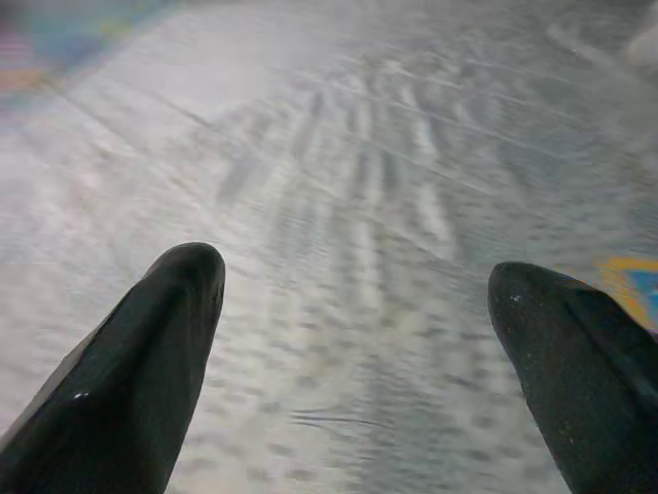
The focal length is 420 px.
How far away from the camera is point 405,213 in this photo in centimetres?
38.0

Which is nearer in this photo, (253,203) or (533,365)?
(533,365)

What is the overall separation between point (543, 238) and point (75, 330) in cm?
37.2

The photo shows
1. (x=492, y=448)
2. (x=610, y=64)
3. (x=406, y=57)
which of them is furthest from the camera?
(x=406, y=57)

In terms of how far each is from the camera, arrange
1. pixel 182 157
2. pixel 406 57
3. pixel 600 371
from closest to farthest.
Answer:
1. pixel 600 371
2. pixel 182 157
3. pixel 406 57

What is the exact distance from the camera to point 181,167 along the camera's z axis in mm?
495

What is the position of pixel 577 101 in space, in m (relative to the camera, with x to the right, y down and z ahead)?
(0.302, -0.178, 0.515)

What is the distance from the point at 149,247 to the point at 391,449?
277 millimetres

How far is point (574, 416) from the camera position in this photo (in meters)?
0.071

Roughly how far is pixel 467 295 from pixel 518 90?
1.252 ft

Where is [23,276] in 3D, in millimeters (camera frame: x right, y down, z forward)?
(-279, 27, 379)

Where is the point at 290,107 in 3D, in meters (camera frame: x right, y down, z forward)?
(-0.058, -0.193, 0.587)

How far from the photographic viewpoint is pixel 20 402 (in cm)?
27.7

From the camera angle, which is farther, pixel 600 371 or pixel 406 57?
pixel 406 57

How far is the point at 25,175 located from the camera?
1.759 feet

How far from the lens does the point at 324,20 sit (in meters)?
0.939

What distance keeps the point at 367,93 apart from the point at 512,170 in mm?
263

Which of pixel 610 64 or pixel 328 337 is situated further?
pixel 610 64

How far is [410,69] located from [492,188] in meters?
0.337

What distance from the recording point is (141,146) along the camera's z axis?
555mm

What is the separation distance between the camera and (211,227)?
397 millimetres

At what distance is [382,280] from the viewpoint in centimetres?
32.0

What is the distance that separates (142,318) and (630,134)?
53.0 cm
